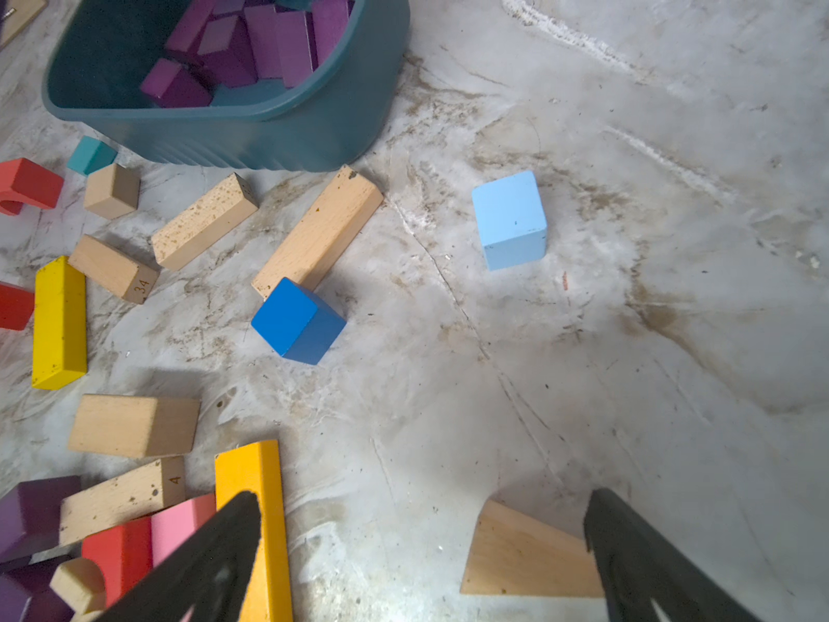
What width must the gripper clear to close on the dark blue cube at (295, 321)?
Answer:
40 mm.
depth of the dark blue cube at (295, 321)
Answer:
174 mm.
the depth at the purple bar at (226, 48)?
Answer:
247 mm.
